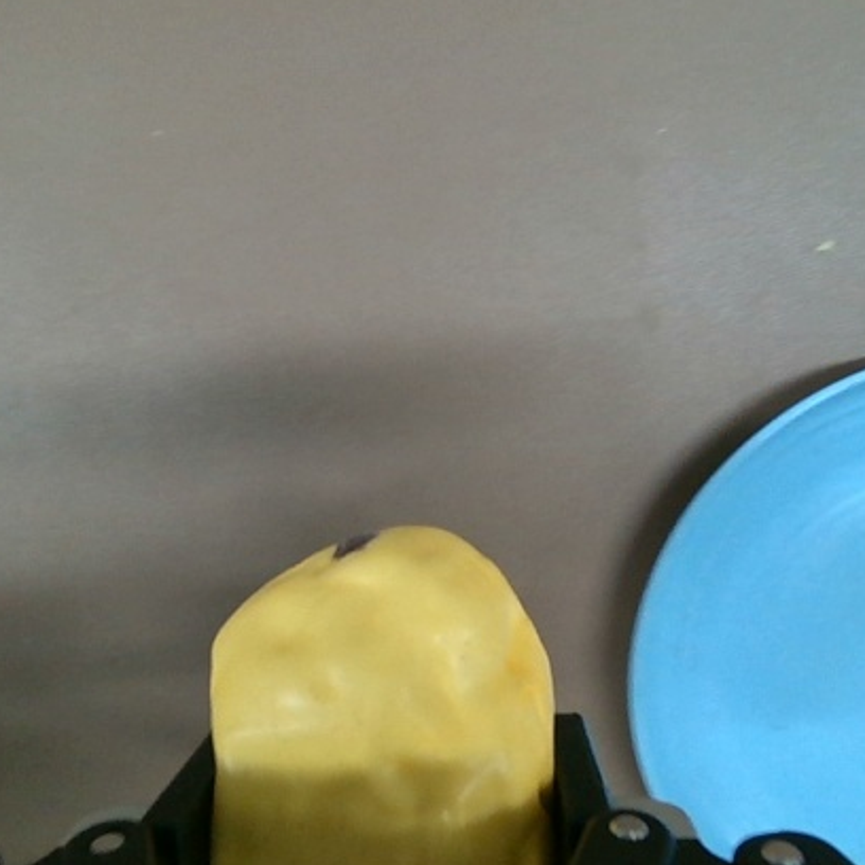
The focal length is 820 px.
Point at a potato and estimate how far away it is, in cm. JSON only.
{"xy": [380, 745], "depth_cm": 12.6}
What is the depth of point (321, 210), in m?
0.255
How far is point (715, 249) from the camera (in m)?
0.245
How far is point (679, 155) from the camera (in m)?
0.242
